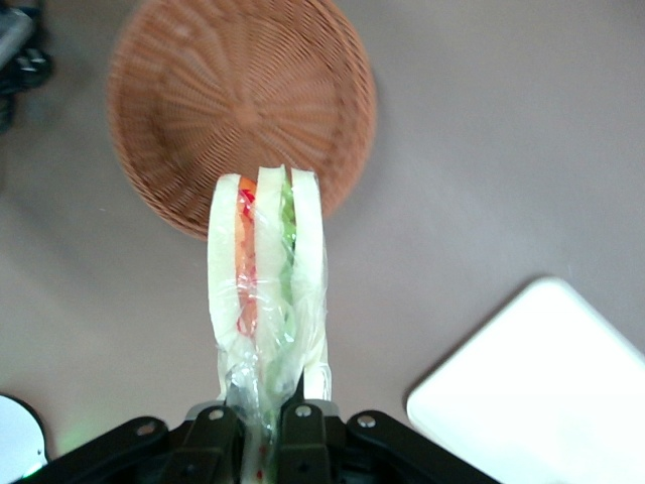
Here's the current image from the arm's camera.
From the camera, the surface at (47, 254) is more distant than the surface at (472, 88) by 3.4 inches.
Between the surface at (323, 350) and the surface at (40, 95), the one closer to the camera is the surface at (323, 350).
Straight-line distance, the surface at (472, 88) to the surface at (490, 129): 2.0 inches.
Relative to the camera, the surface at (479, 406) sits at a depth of 20.7 inches.
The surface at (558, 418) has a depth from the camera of 20.5 inches.
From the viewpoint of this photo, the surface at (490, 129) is 17.8 inches away.
